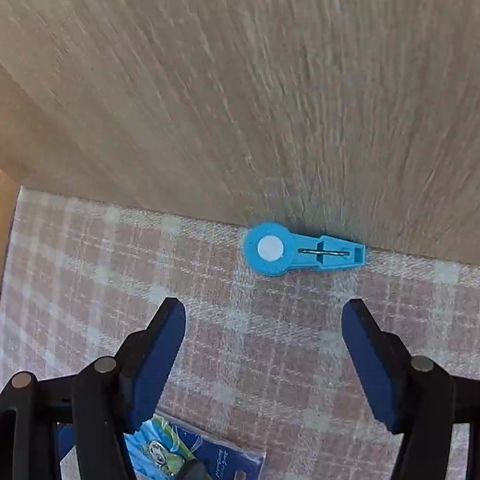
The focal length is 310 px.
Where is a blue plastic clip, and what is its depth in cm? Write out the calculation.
Location: (274, 251)
Edges: (244, 242), (351, 268)
Size in pixels = sqrt((351 - 244)**2 + (268 - 242)**2) = 110 px
Real size ~ 4.4 cm
Distance from the camera = focal length * real size / size in pixels = 310 * 4.4 / 110 = 12.4 cm
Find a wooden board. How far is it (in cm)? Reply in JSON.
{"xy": [413, 70], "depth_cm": 4.4}
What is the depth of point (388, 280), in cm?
12.1
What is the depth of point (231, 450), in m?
0.117
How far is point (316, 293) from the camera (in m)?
0.129
